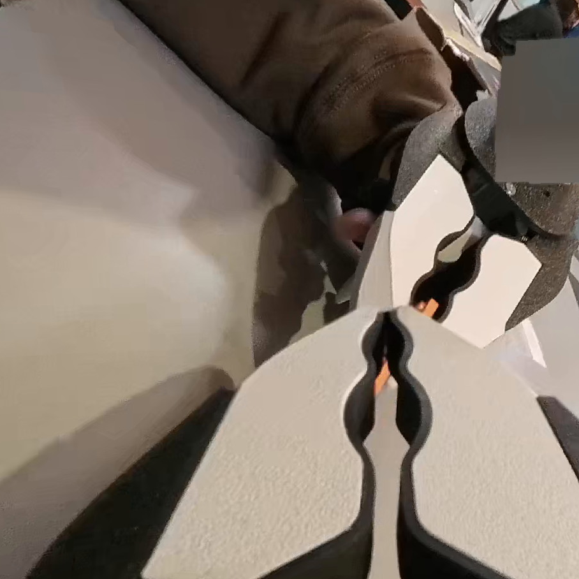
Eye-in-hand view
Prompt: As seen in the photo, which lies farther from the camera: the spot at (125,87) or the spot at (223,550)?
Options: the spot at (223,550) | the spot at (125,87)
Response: the spot at (125,87)

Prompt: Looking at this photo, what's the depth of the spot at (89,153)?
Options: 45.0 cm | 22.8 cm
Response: 22.8 cm

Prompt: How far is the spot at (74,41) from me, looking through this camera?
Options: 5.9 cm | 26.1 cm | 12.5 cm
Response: 26.1 cm

